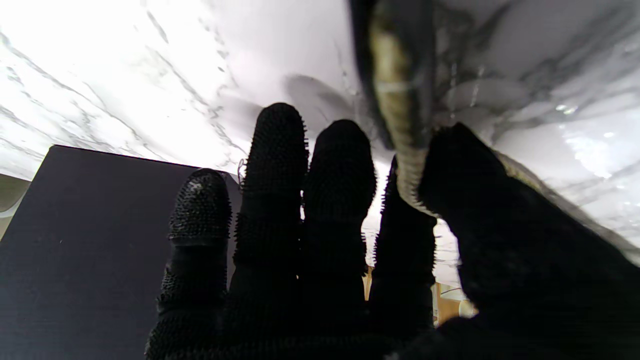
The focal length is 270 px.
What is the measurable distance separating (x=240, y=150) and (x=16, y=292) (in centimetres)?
17.3

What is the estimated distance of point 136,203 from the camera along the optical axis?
7.26 inches

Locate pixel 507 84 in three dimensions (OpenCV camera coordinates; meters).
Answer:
(0.054, -0.027, 0.075)

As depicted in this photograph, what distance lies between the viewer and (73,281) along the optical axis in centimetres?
16.9

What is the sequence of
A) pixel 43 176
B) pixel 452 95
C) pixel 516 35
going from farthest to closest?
pixel 43 176 → pixel 452 95 → pixel 516 35

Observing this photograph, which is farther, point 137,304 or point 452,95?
point 137,304

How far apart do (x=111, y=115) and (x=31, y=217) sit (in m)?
0.115

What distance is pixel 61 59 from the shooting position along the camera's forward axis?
10.3 cm

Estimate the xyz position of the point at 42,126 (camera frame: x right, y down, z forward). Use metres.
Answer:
(-0.176, -0.037, 0.174)

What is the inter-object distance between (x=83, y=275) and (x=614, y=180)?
0.280 m

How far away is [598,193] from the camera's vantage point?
0.121 meters

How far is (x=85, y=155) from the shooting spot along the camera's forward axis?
19.9 cm

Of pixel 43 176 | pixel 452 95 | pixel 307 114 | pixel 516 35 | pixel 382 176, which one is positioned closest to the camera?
pixel 516 35

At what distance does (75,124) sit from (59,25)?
0.322 ft

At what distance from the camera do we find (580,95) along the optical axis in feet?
0.241

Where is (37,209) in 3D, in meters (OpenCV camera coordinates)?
(-0.191, 0.018, 0.186)

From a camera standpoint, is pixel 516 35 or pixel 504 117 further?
pixel 504 117

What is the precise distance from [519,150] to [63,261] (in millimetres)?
257

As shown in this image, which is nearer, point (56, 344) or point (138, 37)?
point (138, 37)

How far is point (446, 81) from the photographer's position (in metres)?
0.079

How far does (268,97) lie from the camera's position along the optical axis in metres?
0.102

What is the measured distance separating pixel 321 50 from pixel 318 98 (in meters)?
0.022

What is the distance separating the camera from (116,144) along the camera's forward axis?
17.9 centimetres
